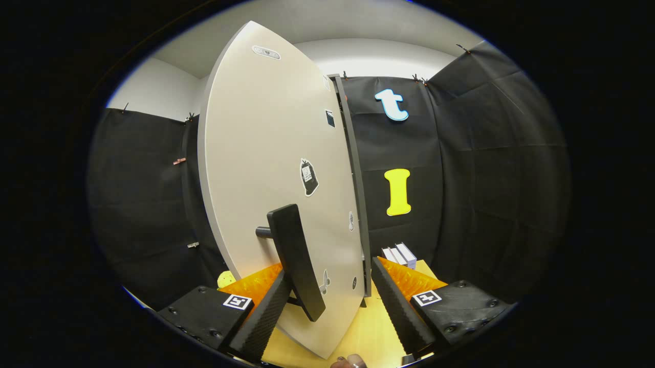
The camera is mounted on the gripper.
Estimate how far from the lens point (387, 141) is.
Approximately 84 cm.
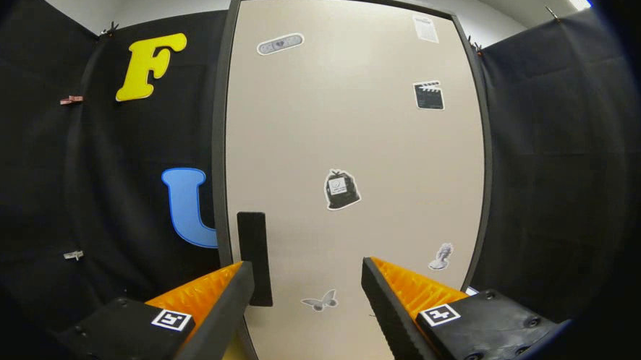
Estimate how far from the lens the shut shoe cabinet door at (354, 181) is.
Approximately 25 cm.
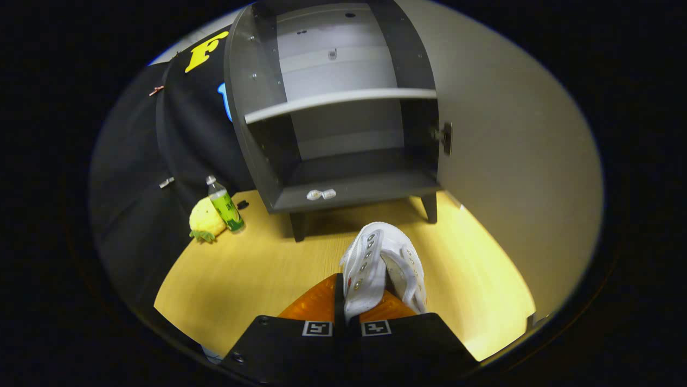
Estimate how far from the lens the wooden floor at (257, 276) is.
Approximately 31 cm.
